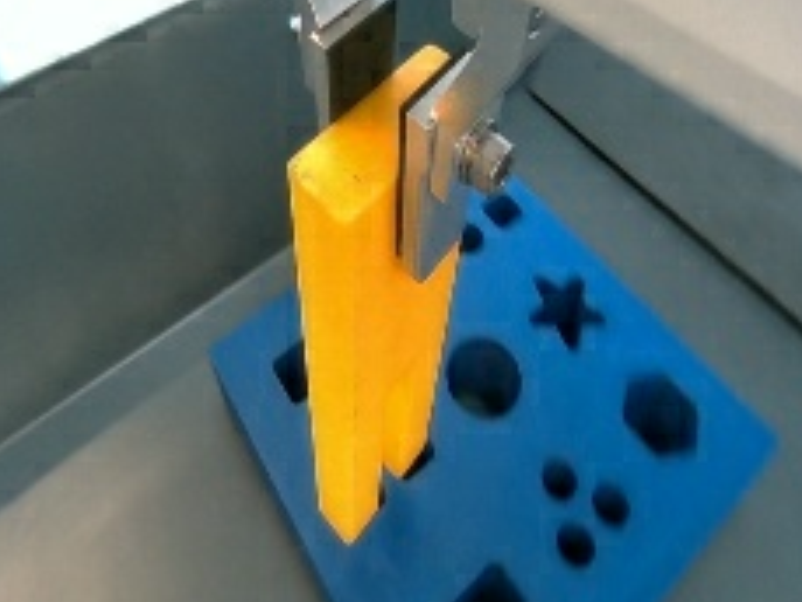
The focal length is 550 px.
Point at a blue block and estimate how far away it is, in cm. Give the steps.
Location: (583, 456)
Endpoints: (319, 572), (714, 375)
Size in the image = √((714 − 319)² + (572 − 375)²) = 441 px
True size ≈ 23.5 cm
Distance from the camera = focal length × true size / size in the image = 550 × 23.5 / 441 = 29.3 cm
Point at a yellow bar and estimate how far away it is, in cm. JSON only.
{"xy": [372, 334], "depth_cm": 16.2}
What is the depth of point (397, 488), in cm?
28.3
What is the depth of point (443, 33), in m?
0.442
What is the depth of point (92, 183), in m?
0.333
